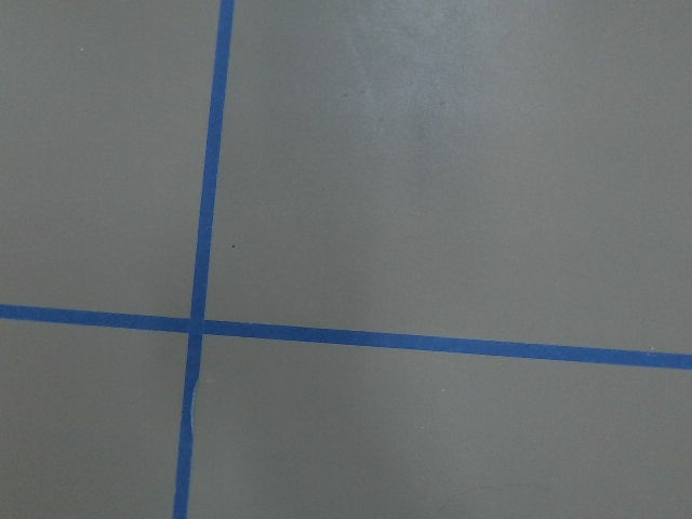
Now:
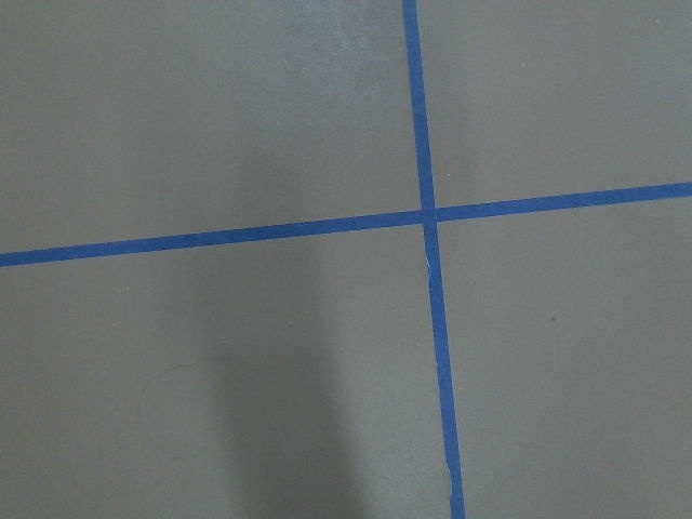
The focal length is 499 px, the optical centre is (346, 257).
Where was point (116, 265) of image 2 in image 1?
[413, 357]
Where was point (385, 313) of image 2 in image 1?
out of view
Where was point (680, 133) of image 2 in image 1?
out of view
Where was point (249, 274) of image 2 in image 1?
[558, 390]
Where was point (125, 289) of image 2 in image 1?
[420, 384]
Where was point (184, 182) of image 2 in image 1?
[501, 278]
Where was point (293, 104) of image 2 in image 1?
[632, 213]
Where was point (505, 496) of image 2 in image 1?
out of view
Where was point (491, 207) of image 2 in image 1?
out of view
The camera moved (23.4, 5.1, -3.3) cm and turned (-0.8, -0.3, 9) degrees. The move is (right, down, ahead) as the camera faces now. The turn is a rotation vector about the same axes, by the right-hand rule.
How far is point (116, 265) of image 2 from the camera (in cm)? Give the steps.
Match in image 1: (413, 357)
Lens distortion: small
Corrected for the turn = (413, 357) rotated by (0.8, 0.3, -9) degrees = (430, 338)
Shift in x = 430 - 116 = 314 px
Pixels from centre = 430 - 346 = 84 px
Depth = (focal length · move right - pixels from centre · move ahead) / shift = (499 · 23.4 - 84 · (-3.3)) / 314 = (11676.6 - (-277.2)) / 314 = 11953.8 / 314 = 38.1 cm
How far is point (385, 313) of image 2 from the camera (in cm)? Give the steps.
Match in image 1: out of view, so can't triangulate
Depth ≈ 37.3 cm
